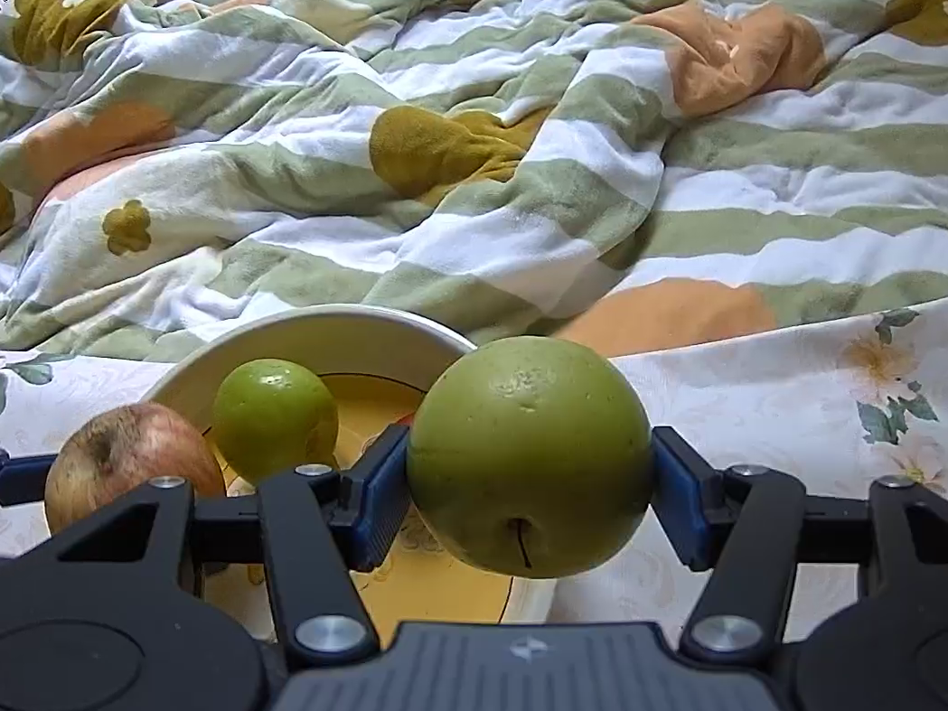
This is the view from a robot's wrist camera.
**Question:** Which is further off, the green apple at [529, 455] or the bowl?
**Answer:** the bowl

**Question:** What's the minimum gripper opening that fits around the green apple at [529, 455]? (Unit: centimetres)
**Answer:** 4.4 centimeters

